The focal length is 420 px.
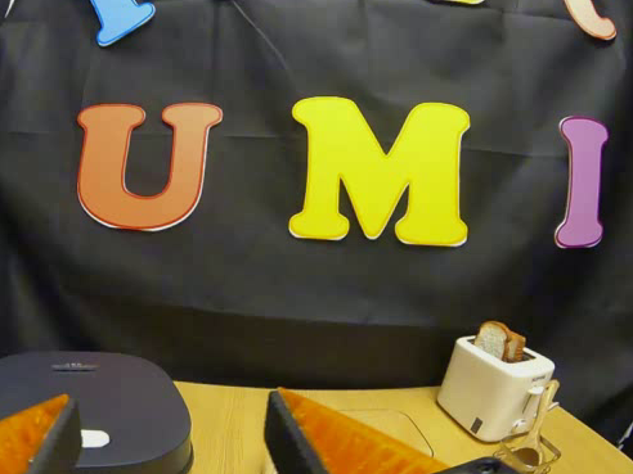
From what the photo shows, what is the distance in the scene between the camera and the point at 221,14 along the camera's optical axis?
69.8 cm

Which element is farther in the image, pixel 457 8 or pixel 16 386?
pixel 457 8

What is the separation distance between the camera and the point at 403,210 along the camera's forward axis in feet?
2.260

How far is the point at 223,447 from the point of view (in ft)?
1.630

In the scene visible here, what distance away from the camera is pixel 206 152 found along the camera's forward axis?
0.696 m

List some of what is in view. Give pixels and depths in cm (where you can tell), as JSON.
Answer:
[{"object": "white toaster", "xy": [493, 387], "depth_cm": 55.1}, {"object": "small pale button", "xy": [93, 437], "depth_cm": 24.0}, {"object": "clear chopstick holder", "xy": [526, 455]}]

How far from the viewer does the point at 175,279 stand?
0.684 meters

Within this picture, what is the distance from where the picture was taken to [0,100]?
64.8 cm

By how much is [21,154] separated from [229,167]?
0.450m

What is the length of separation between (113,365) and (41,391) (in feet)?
0.298

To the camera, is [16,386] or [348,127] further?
[348,127]

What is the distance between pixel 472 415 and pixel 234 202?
0.584m

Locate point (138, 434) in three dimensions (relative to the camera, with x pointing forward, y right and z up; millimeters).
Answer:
(260, -125, -179)

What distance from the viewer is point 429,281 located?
2.294 ft

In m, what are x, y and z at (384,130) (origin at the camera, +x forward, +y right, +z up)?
(0.672, 0.124, 0.201)

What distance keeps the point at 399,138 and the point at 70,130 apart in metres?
0.642

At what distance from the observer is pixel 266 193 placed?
0.696 meters
